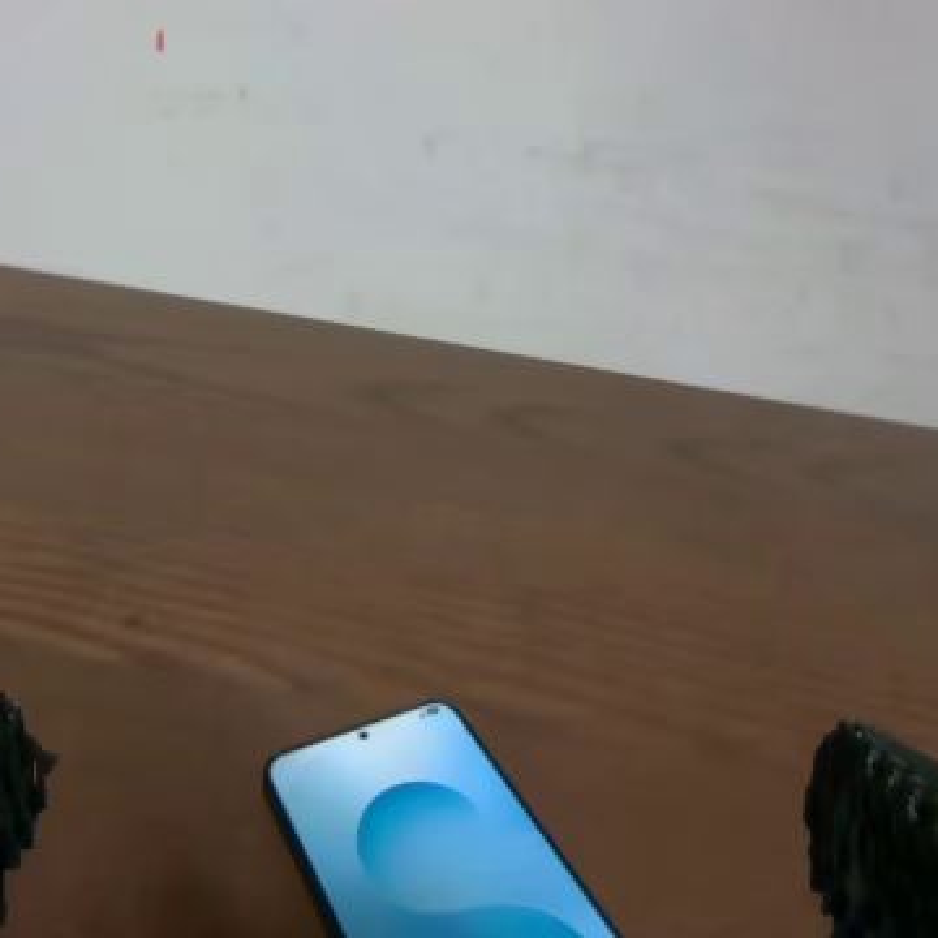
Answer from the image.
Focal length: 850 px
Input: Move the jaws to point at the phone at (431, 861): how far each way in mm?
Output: right 3 mm, then down 149 mm
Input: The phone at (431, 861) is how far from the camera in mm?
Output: 258 mm
